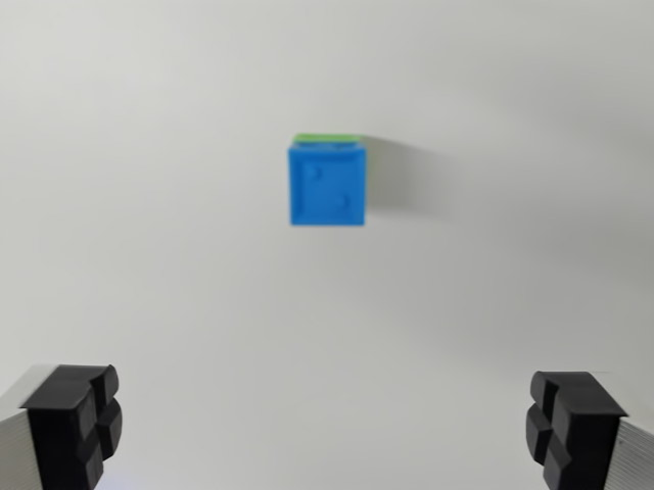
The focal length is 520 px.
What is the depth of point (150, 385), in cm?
50.9
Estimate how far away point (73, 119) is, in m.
0.439
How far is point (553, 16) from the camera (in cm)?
41.7
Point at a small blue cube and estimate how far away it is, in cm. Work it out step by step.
Location: (325, 162)
Edges: (290, 180), (365, 180)
Span in the image = 365 − 290 = 75 px
Physical span ≈ 5.1 cm
Depth = focal length × physical span / span in the image = 520 × 5.1 / 75 = 35.4 cm
